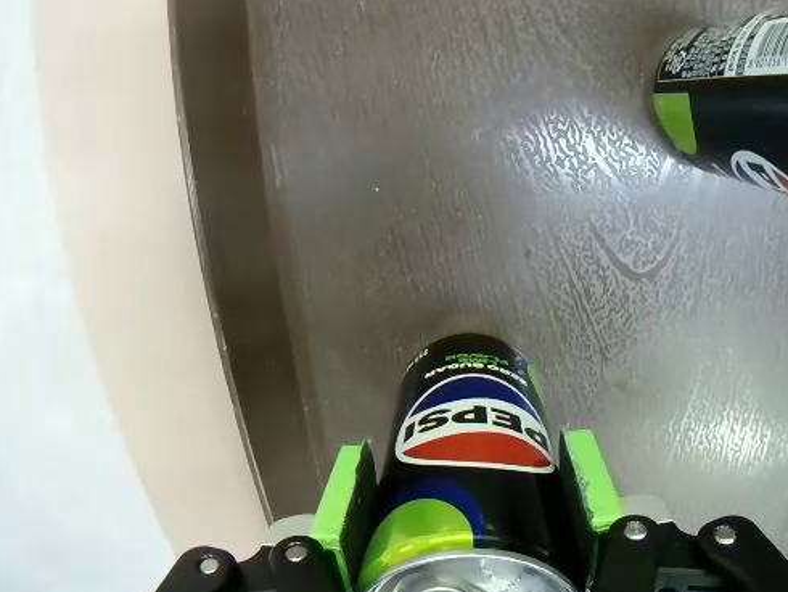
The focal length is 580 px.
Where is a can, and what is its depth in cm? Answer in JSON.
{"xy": [465, 583], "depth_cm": 10.3}
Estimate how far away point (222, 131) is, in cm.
18.3
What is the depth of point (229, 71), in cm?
18.0
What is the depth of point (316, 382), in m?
0.23
